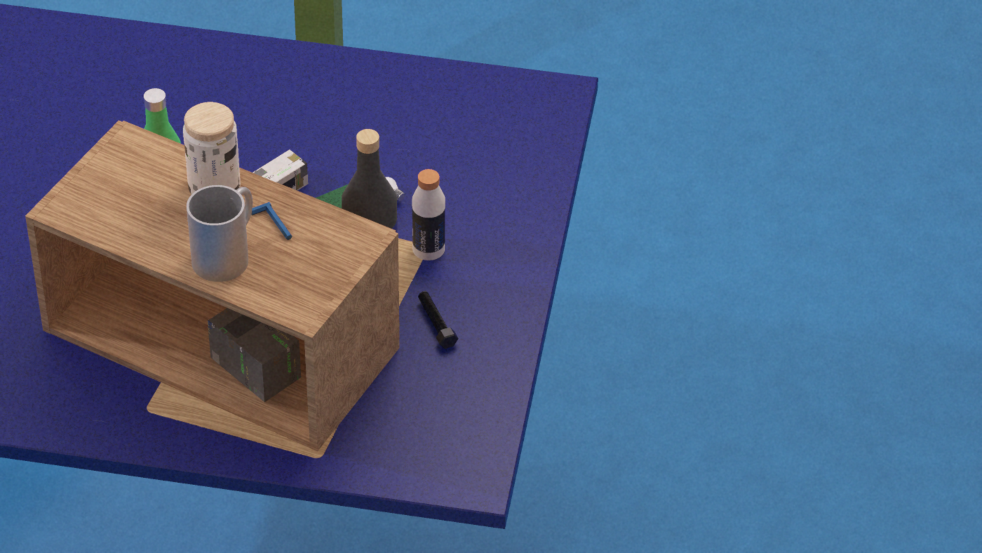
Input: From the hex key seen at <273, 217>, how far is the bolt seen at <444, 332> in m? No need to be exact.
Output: 0.3
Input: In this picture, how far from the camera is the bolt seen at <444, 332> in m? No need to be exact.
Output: 3.6
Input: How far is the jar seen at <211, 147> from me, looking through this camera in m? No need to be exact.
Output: 3.4
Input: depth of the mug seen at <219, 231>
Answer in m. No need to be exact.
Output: 3.3
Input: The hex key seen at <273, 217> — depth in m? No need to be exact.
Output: 3.5
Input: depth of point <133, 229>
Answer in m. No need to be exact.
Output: 3.5
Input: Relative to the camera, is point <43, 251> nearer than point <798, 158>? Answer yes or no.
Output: yes
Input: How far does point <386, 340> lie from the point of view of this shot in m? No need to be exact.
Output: 3.6
